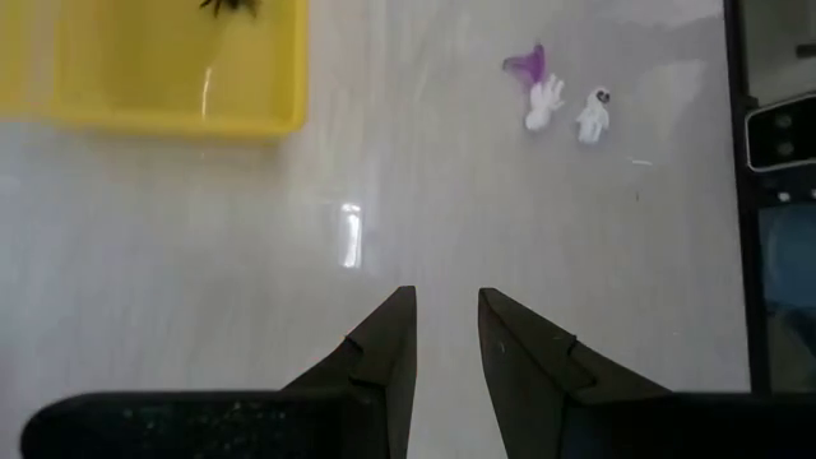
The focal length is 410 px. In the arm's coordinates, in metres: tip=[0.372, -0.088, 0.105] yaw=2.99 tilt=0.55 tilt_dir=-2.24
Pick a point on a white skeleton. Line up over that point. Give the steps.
White skeleton: pixel (593, 120)
Going straight down, the gripper lands at: (370, 296)
Offset right in the image ≈ 0.134 m
Offset up in the image ≈ 0.107 m
Image right, in the arm's axes = (cos(yaw), sin(yaw)) = (cos(2.99), sin(2.99)) = (-0.989, 0.151)
Image up, in the arm's axes = (-sin(yaw), cos(yaw)) = (-0.151, -0.989)
Move = offset right · image right + offset up · image up = 0.134 · (-0.989, 0.151) + 0.107 · (-0.151, -0.989) = (-0.149, -0.086) m
New position = tip + move = (0.372, -0.088) + (-0.149, -0.086) = (0.223, -0.174) m
Length of the move = √((-0.149)² + (-0.086)²) = 0.172 m
Already lined up (within 0.02 m)? 0.172 ≥ 0.02, so no
